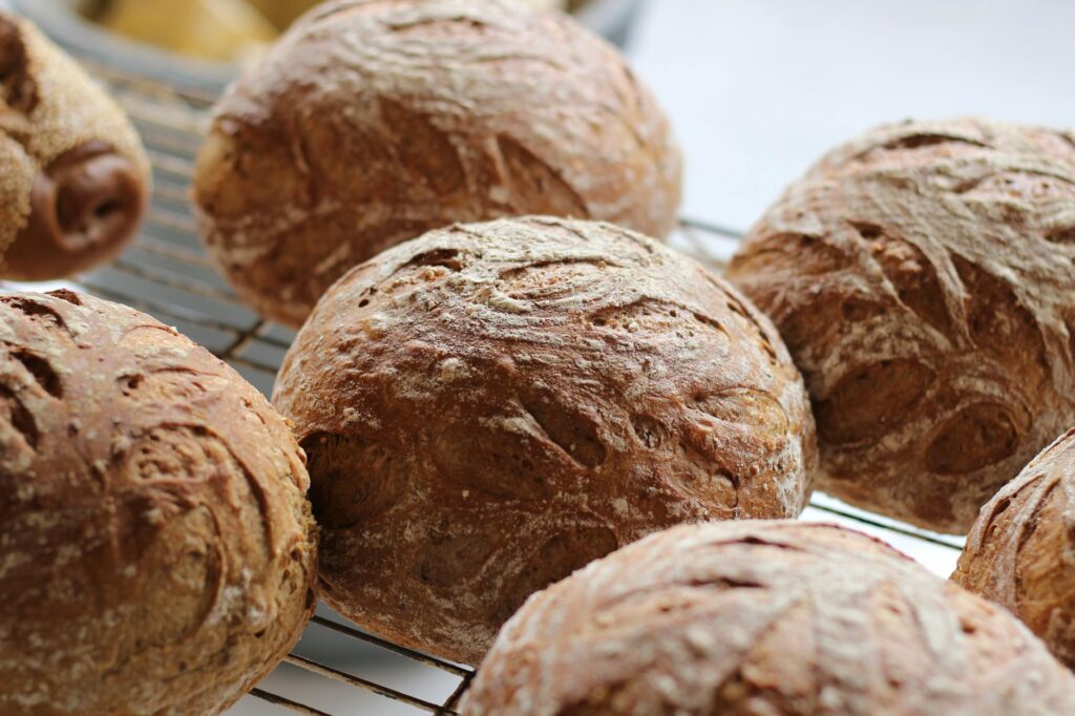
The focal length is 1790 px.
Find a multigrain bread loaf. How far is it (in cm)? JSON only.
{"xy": [527, 419], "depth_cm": 39.5}
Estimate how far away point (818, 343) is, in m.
0.46
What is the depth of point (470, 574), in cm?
39.8
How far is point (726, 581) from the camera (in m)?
0.33
